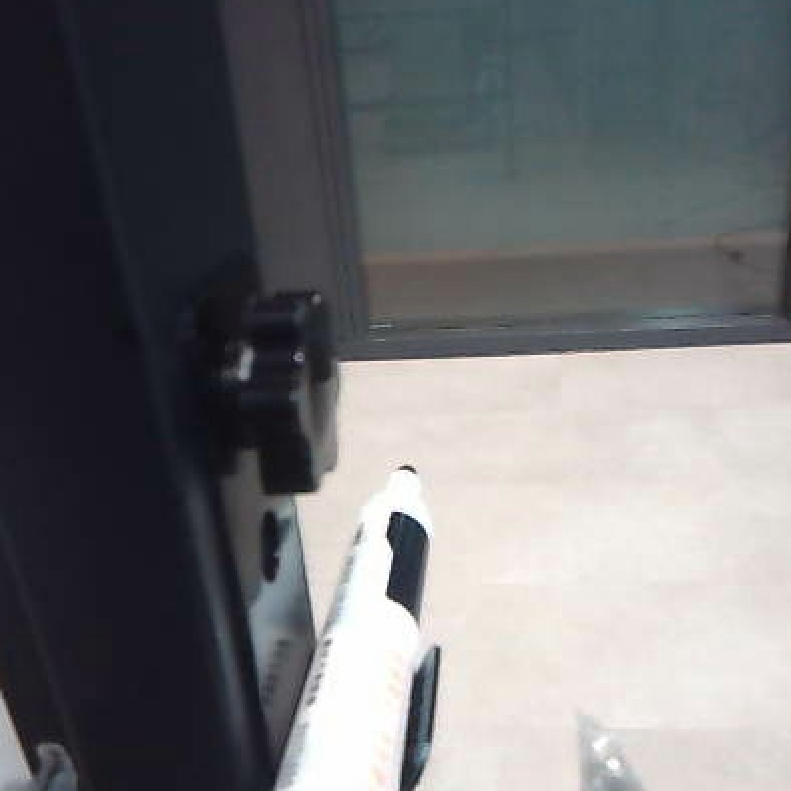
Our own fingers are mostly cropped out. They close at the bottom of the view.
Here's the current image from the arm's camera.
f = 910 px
aim check on the small black knob seen at <284, 366>, tolerance 2 cm

no

If the gripper moves 4 cm in the direction it points, is it still short of the small black knob seen at <284, 366>, or not?

no

